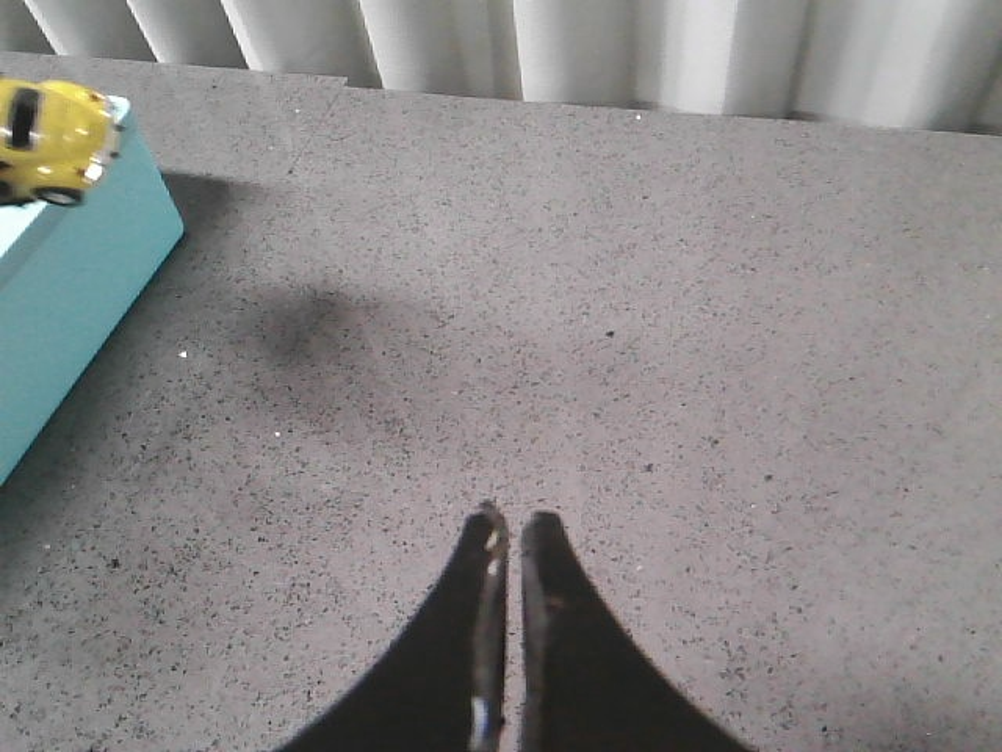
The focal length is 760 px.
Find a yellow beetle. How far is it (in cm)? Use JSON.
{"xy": [57, 124], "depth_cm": 30.7}
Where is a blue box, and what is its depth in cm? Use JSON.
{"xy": [79, 265], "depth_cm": 45.2}
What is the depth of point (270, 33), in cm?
64.8
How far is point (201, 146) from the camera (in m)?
0.62
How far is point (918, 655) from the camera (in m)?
0.34
